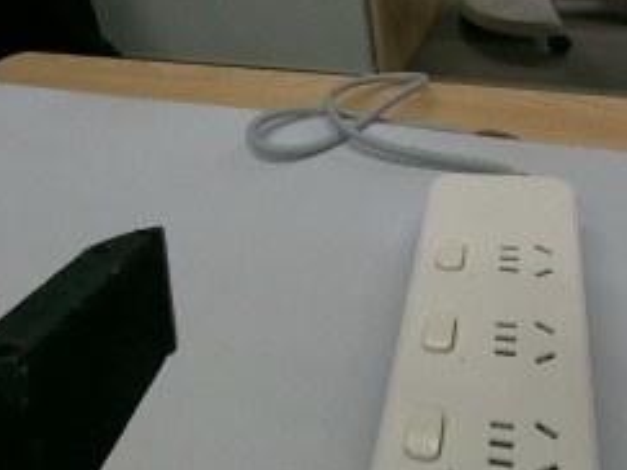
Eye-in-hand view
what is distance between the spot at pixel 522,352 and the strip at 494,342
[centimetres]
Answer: 1.1 cm
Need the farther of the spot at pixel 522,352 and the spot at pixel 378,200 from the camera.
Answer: the spot at pixel 378,200
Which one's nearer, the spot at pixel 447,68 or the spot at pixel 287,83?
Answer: the spot at pixel 287,83
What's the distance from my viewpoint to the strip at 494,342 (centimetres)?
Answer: 20.7 cm
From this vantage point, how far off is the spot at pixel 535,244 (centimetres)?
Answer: 23.8 cm
